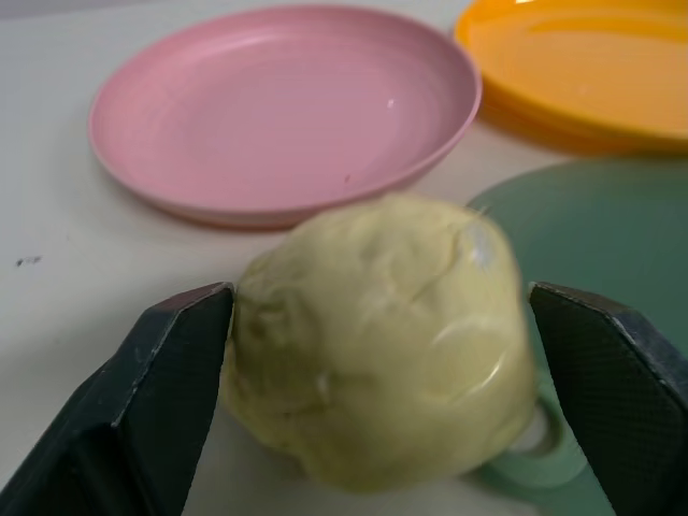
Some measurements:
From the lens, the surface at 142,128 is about twenty-one centimetres away.
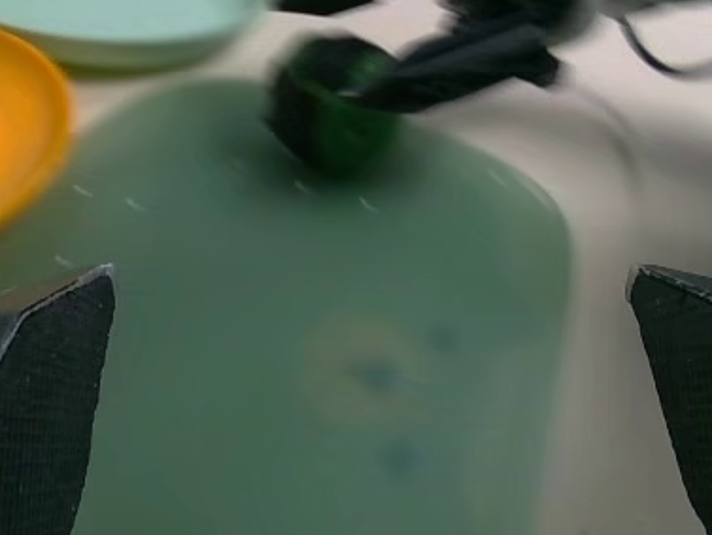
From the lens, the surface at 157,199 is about twenty-eight centimetres away.
